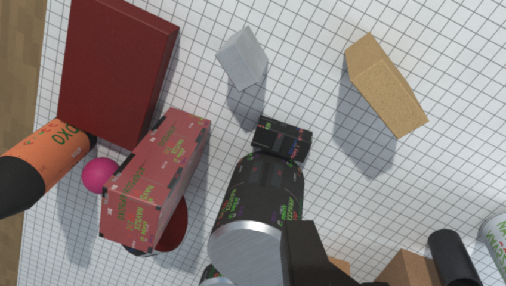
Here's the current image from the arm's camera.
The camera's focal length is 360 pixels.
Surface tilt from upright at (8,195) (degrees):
22 deg
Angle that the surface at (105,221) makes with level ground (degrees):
0 deg
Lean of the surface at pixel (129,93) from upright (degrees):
90 deg
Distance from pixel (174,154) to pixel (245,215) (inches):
3.0 inches
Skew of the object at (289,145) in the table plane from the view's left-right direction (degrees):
16 deg
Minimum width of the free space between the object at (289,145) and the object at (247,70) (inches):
1.8 inches
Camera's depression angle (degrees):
58 deg
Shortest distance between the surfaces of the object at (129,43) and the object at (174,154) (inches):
0.5 inches
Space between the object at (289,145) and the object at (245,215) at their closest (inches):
0.3 inches
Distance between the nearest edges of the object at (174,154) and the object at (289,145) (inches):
1.7 inches
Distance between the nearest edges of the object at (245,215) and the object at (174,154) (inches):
1.4 inches
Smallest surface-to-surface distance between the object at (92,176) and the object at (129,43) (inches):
1.3 inches
